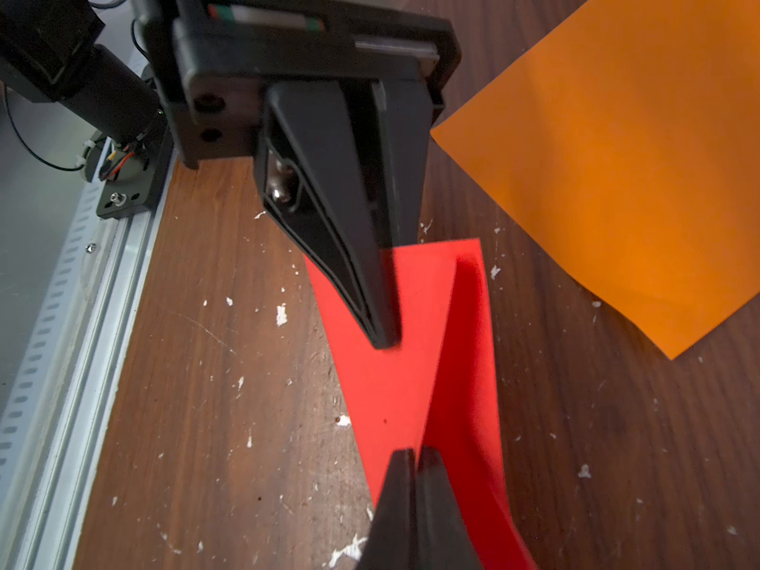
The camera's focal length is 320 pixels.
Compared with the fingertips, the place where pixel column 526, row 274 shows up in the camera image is higher.
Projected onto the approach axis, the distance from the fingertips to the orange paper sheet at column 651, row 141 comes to 135 mm.
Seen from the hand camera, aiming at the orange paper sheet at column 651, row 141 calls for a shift up.
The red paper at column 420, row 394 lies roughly 21 mm from the fingertips.
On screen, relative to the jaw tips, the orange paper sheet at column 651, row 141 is higher.
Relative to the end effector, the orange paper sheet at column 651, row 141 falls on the right.
